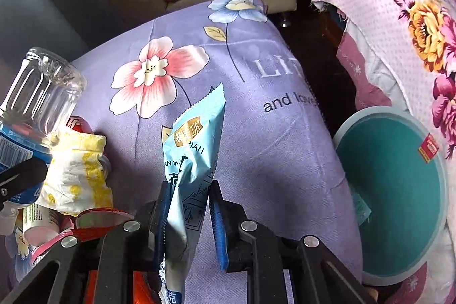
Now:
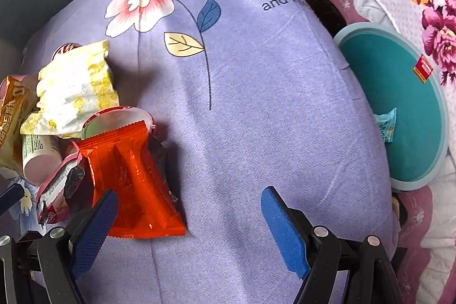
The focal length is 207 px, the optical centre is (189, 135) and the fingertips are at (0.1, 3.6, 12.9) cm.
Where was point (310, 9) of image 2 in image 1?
[315, 107]
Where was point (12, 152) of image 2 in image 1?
[17, 212]
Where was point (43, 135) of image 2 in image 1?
[43, 207]
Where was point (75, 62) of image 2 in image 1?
[73, 150]
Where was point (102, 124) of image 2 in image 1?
[93, 220]
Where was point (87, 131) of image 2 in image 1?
[81, 222]
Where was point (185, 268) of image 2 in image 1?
out of view
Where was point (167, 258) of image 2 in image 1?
out of view
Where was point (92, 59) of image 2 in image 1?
[87, 156]
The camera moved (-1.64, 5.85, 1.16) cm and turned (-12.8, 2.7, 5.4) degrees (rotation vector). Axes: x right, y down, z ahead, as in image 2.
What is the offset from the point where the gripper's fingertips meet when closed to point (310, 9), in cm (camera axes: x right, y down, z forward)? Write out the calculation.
Match in image 1: (315, 107)
Lens distortion: too large to triangulate
Depth ≈ 16.7 cm
Right of the camera ≈ 13.2 cm
Down from the camera ≈ -13.8 cm
Offset = (right, down, depth) − fingertips = (13.2, -13.8, 16.7) − (0.1, 3.6, 12.9) = (13.1, -17.4, 3.8) cm
If I closed now, would that point be between the fingertips? no
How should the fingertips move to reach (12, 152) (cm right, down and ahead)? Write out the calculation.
Match in image 1: (17, 212)
Lens distortion: too large to triangulate
Depth ≈ 18.6 cm
Right of the camera ≈ -22.1 cm
Down from the camera ≈ 2.0 cm
Offset = (right, down, depth) − fingertips = (-22.1, 2.0, 18.6) − (0.1, 3.6, 12.9) = (-22.2, -1.6, 5.7) cm
If I closed now, would that point be between the fingertips? no
